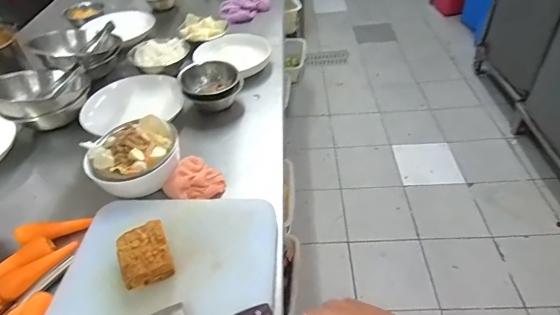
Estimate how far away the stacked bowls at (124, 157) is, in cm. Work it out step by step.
Endpoints: (83, 157), (180, 156)
True size ≈ 20.0 cm
Size in the image = √((180 - 83)² + (157 - 156)²) = 97 px
Focal length ≈ 370 px
Distance = focal length × true size / size in the image = 370 × 20.0 / 97 = 76.3 cm
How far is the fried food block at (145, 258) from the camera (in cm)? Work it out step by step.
Endpoints: (136, 226), (153, 283)
True size ≈ 9.5 cm
Size in the image = √((153 - 136)² + (283 - 226)²) = 59 px
Distance = focal length × true size / size in the image = 370 × 9.5 / 59 = 59.6 cm
